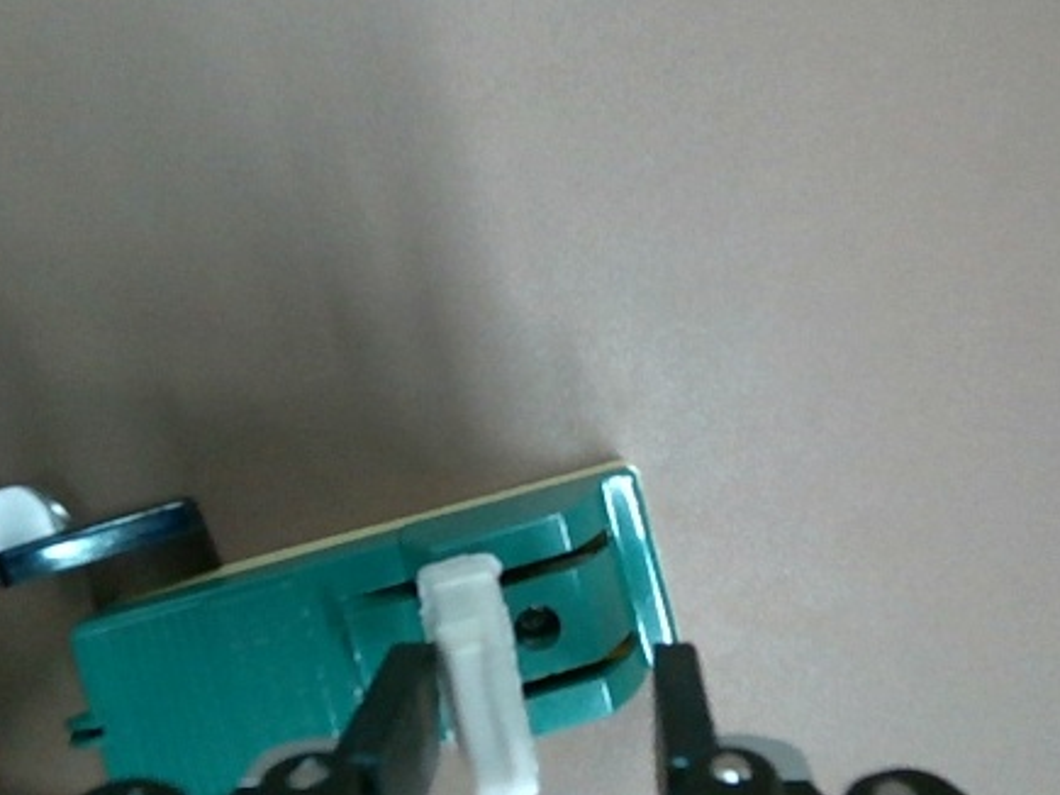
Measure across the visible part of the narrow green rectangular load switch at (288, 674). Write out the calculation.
Physical size ≈ 12.5 cm
Endpoints: (71, 732), (662, 576)
Size in pixels = √((662 - 71)² + (732 - 576)²) = 611 px
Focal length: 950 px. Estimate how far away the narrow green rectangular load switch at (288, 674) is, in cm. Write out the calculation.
Depth = focal length · physical size / size in pixels = 950 · 12.5 / 611 = 19.4 cm
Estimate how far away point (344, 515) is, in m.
0.221
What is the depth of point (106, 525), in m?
0.194
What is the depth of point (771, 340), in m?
0.234
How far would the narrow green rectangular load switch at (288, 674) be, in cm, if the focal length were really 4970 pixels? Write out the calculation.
Depth = focal length · physical size / size in pixels = 4970 · 12.5 / 611 = 101.7 cm
